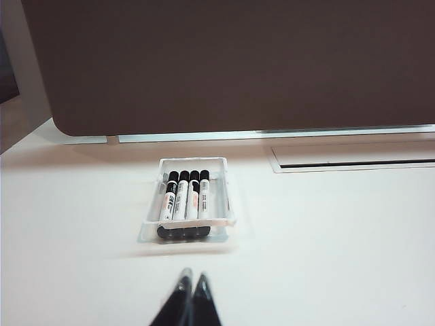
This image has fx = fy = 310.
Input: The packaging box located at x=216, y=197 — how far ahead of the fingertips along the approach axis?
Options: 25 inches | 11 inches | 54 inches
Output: 11 inches
